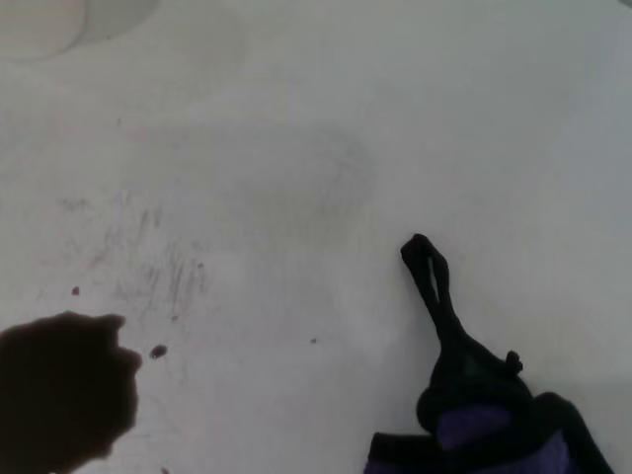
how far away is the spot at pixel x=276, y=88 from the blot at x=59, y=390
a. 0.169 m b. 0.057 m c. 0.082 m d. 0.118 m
a. 0.169 m
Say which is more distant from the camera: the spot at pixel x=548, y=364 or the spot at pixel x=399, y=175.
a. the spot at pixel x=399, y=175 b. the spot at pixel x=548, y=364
a. the spot at pixel x=399, y=175
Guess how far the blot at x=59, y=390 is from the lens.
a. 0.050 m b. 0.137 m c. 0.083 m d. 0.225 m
d. 0.225 m
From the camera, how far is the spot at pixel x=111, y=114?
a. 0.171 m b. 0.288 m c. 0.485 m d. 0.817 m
b. 0.288 m
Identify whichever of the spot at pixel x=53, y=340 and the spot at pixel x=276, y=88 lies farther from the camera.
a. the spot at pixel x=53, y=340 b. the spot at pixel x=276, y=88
b. the spot at pixel x=276, y=88
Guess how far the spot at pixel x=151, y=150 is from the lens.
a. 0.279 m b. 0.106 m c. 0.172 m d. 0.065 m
a. 0.279 m
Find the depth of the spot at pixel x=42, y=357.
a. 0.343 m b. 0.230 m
b. 0.230 m
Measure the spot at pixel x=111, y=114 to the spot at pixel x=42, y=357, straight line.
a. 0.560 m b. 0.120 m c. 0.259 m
b. 0.120 m
